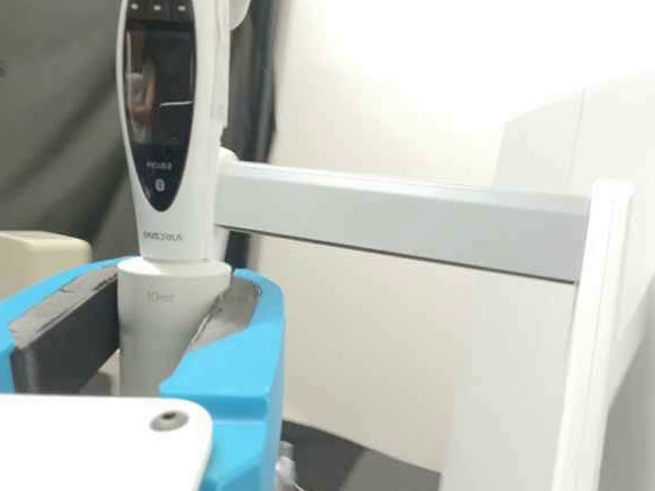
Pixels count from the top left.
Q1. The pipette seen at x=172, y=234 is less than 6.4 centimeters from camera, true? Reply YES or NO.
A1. NO

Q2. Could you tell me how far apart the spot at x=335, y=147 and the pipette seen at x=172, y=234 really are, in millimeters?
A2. ~1133 millimeters

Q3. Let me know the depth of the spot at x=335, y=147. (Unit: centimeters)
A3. That's 122.5 centimeters.

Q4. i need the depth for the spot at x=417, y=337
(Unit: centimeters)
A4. The depth is 113.7 centimeters.

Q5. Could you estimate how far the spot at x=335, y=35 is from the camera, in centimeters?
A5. About 122.8 centimeters from the camera.

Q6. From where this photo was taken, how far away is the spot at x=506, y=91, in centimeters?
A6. About 103.9 centimeters.

